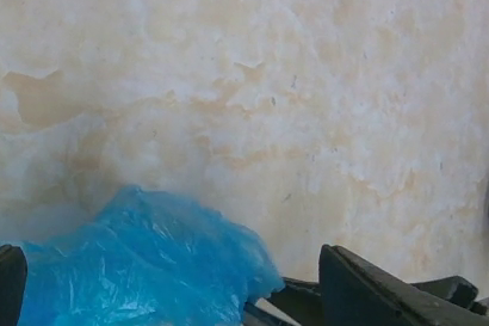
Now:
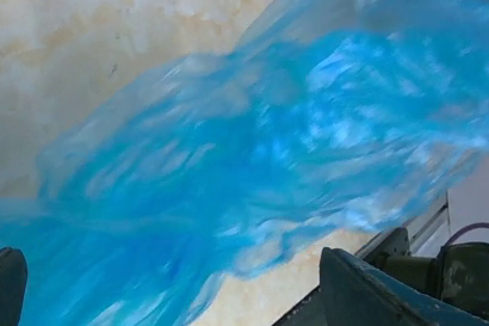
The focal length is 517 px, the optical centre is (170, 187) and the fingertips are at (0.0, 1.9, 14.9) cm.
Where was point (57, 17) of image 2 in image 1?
[262, 141]
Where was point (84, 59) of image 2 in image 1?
[269, 180]
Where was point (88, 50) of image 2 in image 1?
[274, 175]
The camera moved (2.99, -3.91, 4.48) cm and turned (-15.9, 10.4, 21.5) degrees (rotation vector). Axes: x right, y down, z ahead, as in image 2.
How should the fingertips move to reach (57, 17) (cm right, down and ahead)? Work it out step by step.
Match in image 1: (262, 141)
Lens distortion: small
Without the rotation = (262, 141) rotated by (15.9, -10.4, -21.5) degrees = (119, -22)
Disparity in x = 119 - 57 = 62 px
Pixels from centre = 119 - 170 = -51 px
Depth = (focal length * move right - pixels from centre * move ahead) / disparity = (517 * 2.99 - (-51) * 4.48) / 62 = (1545.83 - (-228.48)) / 62 = 1774.31 / 62 = 28.6 cm
Right of the camera = (x - centre x) * depth / focal length = (57 - 170) * 28.6 / 517 = -6.3 cm
Down from the camera = (y - centre y) * depth / focal length = (17 - 187) * 28.6 / 517 = -9.4 cm
From the fingertips = (right, down, depth) - fingertips = (-6.3, -9.4, 28.6) - (0.0, 1.9, 14.9) = (-6.3, -11.3, 13.7) cm
Between the fingers? no
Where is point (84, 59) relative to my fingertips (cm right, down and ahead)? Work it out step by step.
Match in image 1: (269, 180)
Lens distortion: small
Without the rotation = (269, 180) rotated by (15.9, -10.4, -21.5) degrees = (141, 17)
Disparity in x = 141 - 84 = 57 px
Pixels from centre = 141 - 170 = -29 px
Depth = (focal length * move right - pixels from centre * move ahead) / disparity = (517 * 2.99 - (-29) * 4.48) / 57 = (1545.83 - (-129.92)) / 57 = 1675.75 / 57 = 29.4 cm
Right of the camera = (x - centre x) * depth / focal length = (84 - 170) * 29.4 / 517 = -4.9 cm
Down from the camera = (y - centre y) * depth / focal length = (59 - 187) * 29.4 / 517 = -7.3 cm
From the fingertips = (right, down, depth) - fingertips = (-4.9, -7.3, 29.4) - (0.0, 1.9, 14.9) = (-4.9, -9.2, 14.5) cm
Between the fingers? no
